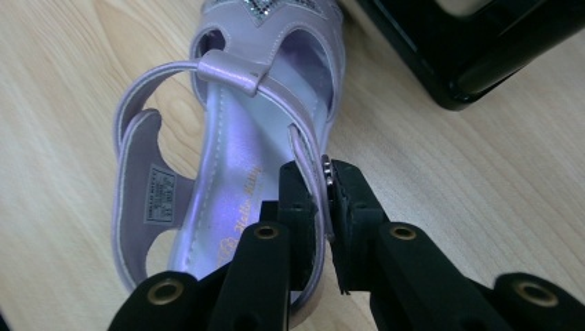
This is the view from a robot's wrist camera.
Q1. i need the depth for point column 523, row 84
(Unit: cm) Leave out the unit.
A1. 16.6

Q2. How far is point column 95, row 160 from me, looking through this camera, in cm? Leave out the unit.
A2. 16.6

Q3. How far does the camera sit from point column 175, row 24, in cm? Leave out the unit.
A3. 17.4

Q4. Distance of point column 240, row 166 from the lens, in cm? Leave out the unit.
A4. 12.5

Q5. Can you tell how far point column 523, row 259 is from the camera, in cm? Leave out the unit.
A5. 15.4

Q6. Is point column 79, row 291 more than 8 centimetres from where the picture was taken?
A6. Yes

